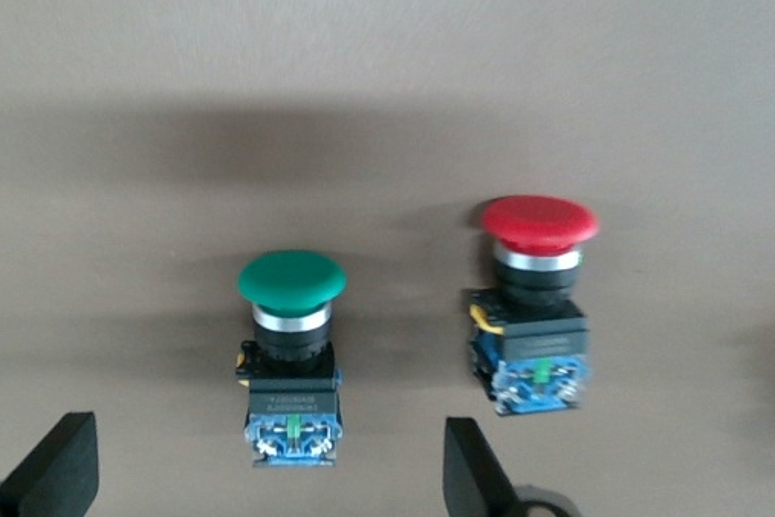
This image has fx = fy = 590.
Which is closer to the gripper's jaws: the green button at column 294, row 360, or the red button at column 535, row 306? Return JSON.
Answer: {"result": "green button"}
